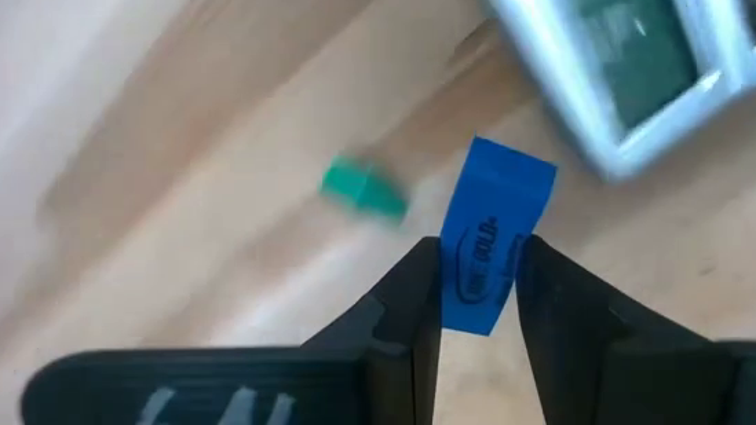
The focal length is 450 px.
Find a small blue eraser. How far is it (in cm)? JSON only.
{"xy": [497, 198], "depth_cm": 9.6}
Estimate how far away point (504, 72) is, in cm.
11.6
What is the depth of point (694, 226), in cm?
12.3
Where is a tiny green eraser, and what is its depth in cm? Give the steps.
Position in the image: (364, 189)
Opposite edges: (328, 168), (407, 207)
Size in pixels = sqrt((407 - 328)**2 + (207 - 168)**2) = 88 px
Actual size ~ 2.5 cm
Distance from the camera = focal length * actual size / size in pixels = 450 * 2.5 / 88 = 12.8 cm
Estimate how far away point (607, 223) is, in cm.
12.6
